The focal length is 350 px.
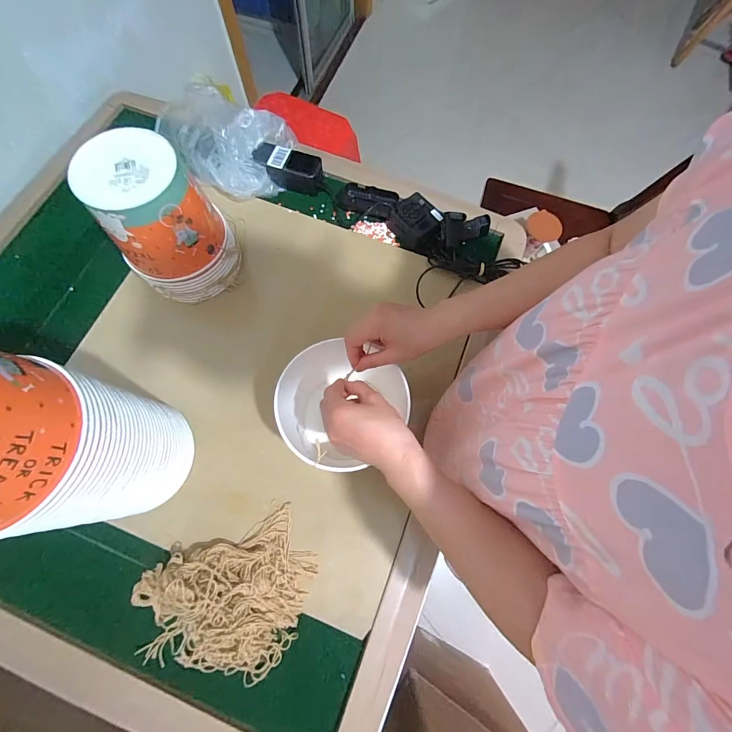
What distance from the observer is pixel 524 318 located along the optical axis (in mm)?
352

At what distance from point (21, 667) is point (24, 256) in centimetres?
64.6

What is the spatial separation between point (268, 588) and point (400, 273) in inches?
21.06

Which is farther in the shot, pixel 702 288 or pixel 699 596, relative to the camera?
pixel 702 288

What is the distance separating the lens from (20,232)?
64.4 cm

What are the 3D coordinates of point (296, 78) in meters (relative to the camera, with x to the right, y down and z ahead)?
(-0.436, -1.802, 2.177)

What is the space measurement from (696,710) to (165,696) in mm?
554

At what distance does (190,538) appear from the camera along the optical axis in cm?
49.7

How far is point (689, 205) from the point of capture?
23.9 cm

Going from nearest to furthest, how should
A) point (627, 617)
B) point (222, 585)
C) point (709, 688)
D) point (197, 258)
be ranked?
point (709, 688)
point (627, 617)
point (222, 585)
point (197, 258)

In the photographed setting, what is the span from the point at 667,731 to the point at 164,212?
2.005 ft

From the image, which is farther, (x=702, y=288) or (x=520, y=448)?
(x=520, y=448)

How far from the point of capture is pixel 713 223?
21.0cm

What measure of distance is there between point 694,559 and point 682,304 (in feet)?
0.454

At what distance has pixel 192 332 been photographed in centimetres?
59.4

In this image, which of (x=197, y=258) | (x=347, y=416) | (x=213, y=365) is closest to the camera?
(x=347, y=416)

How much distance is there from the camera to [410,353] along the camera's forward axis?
39.4cm

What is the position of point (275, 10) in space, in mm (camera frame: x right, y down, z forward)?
(-534, -2100, 2055)

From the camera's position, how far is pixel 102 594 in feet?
1.550

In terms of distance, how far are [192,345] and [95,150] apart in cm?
28.7

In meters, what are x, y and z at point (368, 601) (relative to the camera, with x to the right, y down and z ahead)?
(0.004, 0.326, 0.482)

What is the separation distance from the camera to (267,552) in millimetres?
482

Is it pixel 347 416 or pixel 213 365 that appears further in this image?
pixel 213 365
